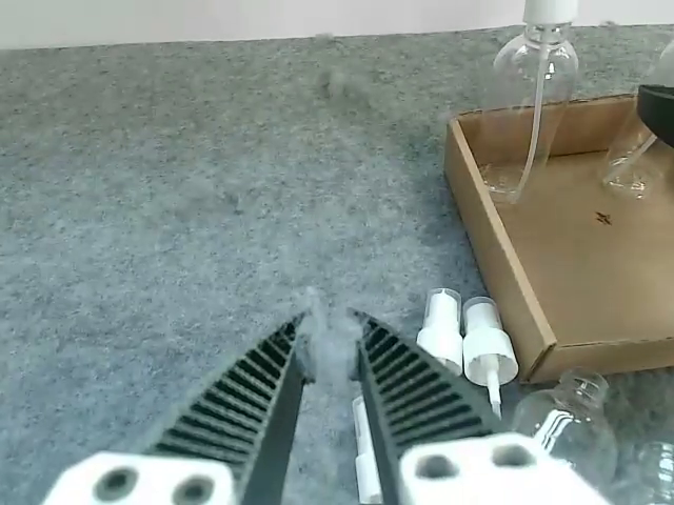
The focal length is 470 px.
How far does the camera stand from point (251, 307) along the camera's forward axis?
0.261 m

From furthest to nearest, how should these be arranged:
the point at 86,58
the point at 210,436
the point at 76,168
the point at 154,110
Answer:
the point at 86,58
the point at 154,110
the point at 76,168
the point at 210,436

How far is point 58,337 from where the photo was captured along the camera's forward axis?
0.844 ft

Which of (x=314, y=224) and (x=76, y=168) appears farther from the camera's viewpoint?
(x=76, y=168)

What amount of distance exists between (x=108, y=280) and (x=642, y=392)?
0.931 ft

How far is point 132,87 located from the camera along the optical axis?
1.271 ft

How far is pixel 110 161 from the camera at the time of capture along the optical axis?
0.336 m

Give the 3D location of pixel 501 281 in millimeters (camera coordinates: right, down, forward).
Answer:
(82, 15, 236)

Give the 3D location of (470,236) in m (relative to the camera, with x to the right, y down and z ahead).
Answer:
(0.077, -0.009, 0.273)

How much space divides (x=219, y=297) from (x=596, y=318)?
19.9 cm

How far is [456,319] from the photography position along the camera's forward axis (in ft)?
0.773

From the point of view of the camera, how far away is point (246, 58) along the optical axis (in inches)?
15.94

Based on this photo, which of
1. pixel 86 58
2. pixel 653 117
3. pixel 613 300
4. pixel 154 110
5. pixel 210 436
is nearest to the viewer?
pixel 210 436

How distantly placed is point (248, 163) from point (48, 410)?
7.32 inches

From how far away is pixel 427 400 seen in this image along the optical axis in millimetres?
94

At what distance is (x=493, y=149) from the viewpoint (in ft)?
0.974

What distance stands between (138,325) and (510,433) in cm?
22.3

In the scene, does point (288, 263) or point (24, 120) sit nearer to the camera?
point (288, 263)

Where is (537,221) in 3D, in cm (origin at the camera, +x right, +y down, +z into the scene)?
(11.9, -1.8, 28.3)

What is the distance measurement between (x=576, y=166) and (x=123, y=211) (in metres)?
0.293

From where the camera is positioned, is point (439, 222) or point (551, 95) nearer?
point (551, 95)

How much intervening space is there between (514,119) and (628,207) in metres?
0.092

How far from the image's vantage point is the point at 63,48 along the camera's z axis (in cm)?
43.1
